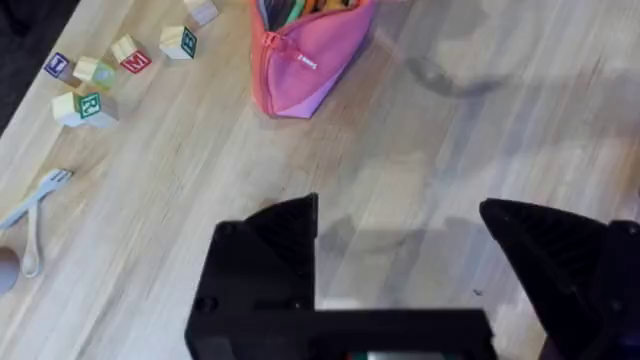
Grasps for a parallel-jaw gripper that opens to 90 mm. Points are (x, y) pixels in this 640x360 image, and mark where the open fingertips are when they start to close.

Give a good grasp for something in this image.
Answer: [[120, 70], [153, 46]]

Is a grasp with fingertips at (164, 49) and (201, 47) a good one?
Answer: Yes

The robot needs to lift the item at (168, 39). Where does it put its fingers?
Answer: [[157, 54], [209, 42]]

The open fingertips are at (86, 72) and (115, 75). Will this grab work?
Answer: Yes

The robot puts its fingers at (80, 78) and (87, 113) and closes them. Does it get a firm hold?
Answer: No

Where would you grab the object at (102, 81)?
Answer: [[97, 97], [109, 59]]

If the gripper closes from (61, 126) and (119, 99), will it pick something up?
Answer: Yes

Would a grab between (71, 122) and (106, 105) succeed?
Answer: No

